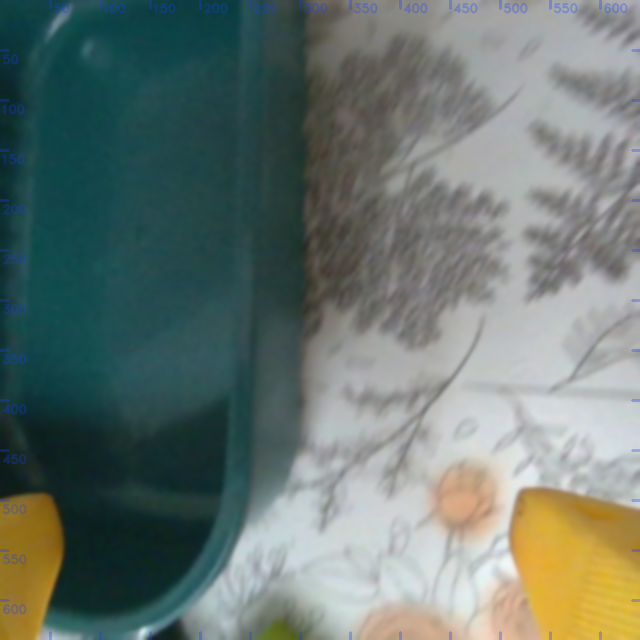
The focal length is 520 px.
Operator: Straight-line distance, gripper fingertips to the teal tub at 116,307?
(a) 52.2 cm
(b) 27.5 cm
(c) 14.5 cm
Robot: c
